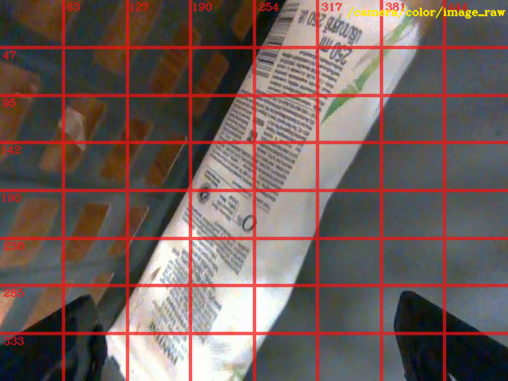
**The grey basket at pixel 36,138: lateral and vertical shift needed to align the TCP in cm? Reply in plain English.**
The planar move that aligns the end effector with the grey basket at pixel 36,138 is 6.3 cm left and 4.2 cm up.

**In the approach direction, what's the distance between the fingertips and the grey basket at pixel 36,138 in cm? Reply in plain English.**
The grey basket at pixel 36,138 lies ahead of the gripper tips, along the gripper axis, by 2.7 cm.

